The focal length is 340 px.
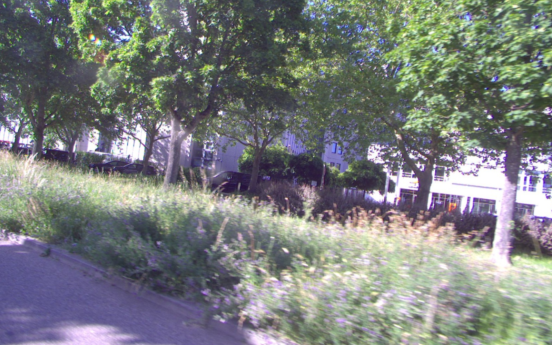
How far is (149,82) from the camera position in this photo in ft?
32.7

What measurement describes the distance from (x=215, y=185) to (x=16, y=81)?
14428mm

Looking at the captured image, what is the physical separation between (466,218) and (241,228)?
14.0m

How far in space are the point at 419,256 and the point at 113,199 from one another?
5.83 meters

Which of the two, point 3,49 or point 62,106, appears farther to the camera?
point 62,106

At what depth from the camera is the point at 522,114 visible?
7103mm

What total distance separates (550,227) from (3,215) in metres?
18.6

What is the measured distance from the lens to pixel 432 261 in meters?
4.14

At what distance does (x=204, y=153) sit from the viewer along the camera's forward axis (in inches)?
1719

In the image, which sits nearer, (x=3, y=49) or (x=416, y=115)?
(x=416, y=115)

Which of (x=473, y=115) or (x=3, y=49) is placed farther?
(x=3, y=49)

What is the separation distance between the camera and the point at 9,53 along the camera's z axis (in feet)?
50.5

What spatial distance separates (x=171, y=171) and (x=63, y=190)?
337 inches

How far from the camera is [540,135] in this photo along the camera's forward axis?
26.8 feet

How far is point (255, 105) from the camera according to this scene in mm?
13120

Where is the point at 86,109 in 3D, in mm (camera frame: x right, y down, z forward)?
(-11140, -3561, 19455)

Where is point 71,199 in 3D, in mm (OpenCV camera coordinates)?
(-3581, 450, 5738)

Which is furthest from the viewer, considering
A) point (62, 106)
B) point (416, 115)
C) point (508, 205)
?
point (62, 106)

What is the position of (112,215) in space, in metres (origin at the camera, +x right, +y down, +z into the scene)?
(-2.51, 0.64, 5.08)

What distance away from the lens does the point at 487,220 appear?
15.4 metres

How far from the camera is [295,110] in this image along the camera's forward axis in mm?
16987

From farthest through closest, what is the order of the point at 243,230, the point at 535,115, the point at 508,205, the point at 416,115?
1. the point at 416,115
2. the point at 508,205
3. the point at 535,115
4. the point at 243,230

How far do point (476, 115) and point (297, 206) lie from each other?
1006 cm
